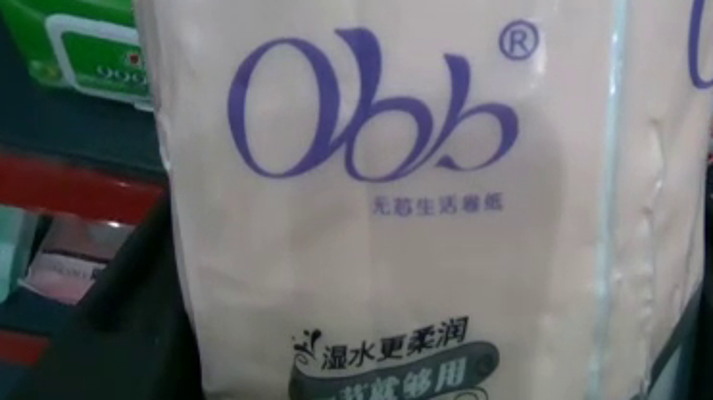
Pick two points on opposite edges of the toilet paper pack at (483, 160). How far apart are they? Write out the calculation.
Physical size ≈ 6.9 cm
Opposite edges: (166, 160), (706, 160)
Size in the image = 706 - 166 = 540 px
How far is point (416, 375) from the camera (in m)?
0.080
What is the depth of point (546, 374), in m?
0.081
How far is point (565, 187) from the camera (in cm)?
7.4
